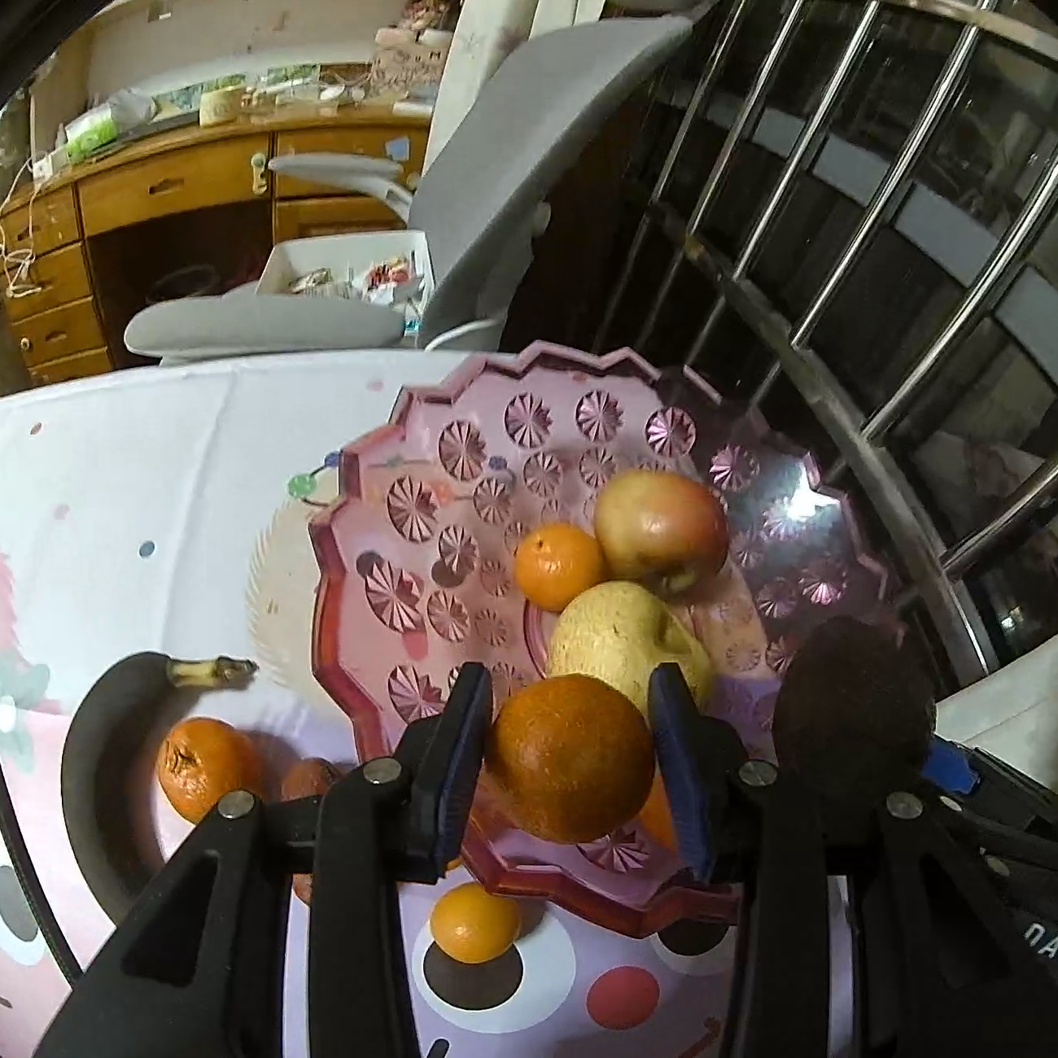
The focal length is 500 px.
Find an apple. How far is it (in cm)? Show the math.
Location: (661, 522)
Edges: (594, 533), (728, 533)
Size in pixels = 728 - 594 = 134 px
True size ≈ 6.4 cm
Distance = focal length · true size / size in pixels = 500 · 6.4 / 134 = 23.9 cm
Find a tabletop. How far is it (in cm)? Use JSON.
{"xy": [160, 456], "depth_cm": 23.4}
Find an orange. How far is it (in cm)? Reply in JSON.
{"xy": [571, 758], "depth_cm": 9.7}
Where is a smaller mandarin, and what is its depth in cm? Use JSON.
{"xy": [475, 922], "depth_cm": 14.2}
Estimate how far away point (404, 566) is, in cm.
19.4
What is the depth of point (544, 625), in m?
0.24
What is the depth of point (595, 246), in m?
0.70
